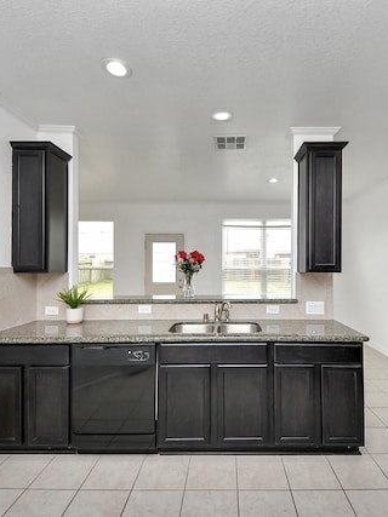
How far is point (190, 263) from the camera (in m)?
3.277
